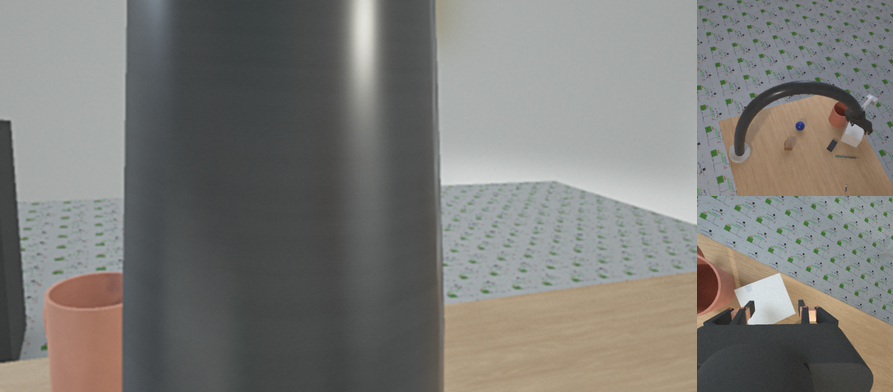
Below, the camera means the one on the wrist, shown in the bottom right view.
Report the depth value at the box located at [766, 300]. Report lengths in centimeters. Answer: 19.4
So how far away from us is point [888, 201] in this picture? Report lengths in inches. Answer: 62.3
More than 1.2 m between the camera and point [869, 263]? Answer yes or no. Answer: Yes
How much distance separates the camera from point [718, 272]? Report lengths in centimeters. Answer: 15.8
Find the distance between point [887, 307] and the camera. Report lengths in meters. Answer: 1.582
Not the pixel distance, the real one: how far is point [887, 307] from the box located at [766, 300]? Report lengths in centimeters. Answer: 182.8
